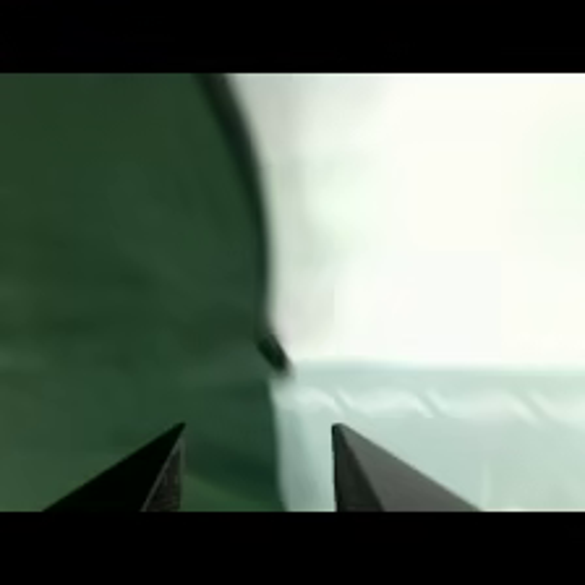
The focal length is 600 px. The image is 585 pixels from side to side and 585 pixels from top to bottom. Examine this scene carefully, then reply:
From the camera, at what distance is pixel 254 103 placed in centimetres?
19.5

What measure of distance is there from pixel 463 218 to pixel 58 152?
152 millimetres

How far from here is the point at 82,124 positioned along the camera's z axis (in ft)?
0.728

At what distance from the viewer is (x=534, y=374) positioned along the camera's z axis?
0.699 ft

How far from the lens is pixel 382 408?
245mm

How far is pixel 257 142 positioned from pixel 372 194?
0.139 feet

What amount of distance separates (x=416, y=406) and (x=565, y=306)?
68mm

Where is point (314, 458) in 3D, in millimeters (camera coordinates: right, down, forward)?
(28, 61, 275)

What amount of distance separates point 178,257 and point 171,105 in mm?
60

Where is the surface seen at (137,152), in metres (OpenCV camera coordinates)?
(-0.043, -0.064, 0.221)

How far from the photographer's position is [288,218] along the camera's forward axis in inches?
8.35

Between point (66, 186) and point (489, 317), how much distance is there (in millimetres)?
168

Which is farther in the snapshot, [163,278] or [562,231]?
[163,278]

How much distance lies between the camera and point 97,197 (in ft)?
0.783

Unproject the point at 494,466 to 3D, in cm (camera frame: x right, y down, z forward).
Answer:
(9.7, 5.7, 24.1)

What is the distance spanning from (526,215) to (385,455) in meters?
0.087

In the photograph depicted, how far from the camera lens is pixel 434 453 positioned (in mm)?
248

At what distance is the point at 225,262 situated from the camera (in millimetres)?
234

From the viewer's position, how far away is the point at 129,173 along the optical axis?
22.8 cm
